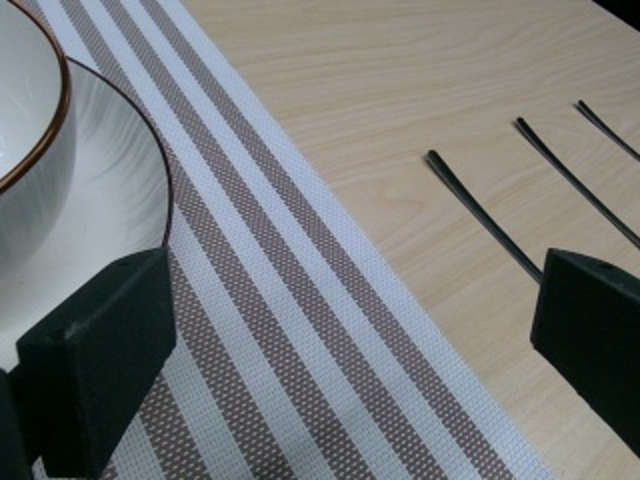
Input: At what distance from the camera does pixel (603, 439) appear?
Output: about 18 cm
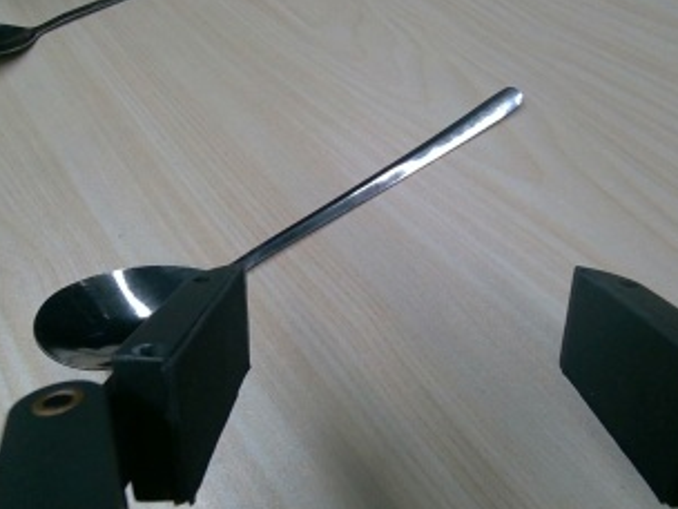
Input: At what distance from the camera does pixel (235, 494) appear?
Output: about 13 cm
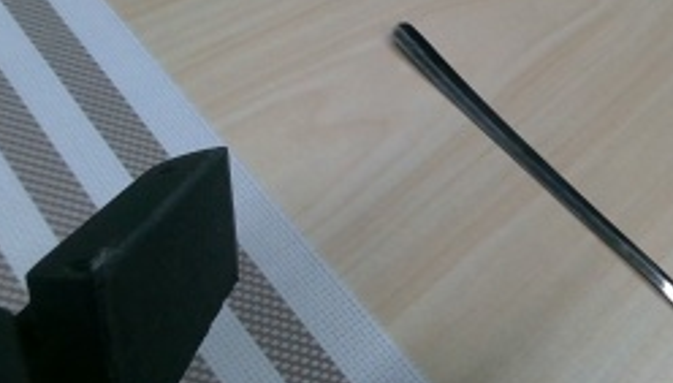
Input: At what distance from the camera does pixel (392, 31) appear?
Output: about 21 cm
